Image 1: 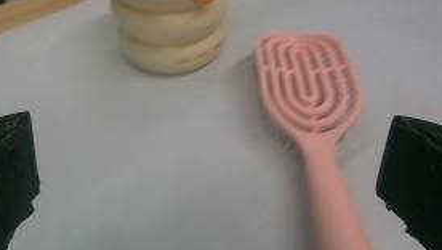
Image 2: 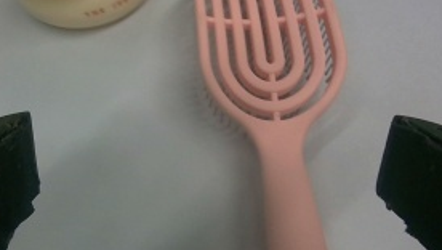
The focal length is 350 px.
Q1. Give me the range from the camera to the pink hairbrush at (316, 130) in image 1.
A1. 25.1 cm

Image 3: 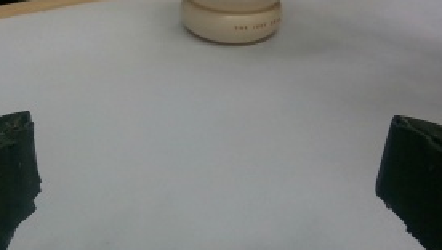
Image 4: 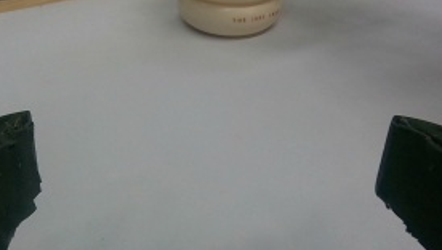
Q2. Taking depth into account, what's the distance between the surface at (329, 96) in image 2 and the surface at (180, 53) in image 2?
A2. 9.2 cm

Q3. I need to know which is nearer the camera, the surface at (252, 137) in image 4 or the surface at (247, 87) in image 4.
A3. the surface at (252, 137) in image 4

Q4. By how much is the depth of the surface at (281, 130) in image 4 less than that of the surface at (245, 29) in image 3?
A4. 8.3 cm

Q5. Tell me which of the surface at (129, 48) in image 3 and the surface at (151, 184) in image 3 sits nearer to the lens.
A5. the surface at (151, 184) in image 3

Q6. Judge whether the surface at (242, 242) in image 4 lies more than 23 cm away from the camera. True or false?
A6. false

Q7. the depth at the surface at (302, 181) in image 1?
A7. 25.4 cm

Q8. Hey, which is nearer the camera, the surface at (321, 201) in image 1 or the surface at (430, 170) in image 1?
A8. the surface at (430, 170) in image 1

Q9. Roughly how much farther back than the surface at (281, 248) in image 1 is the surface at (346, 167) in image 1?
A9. 4.1 cm

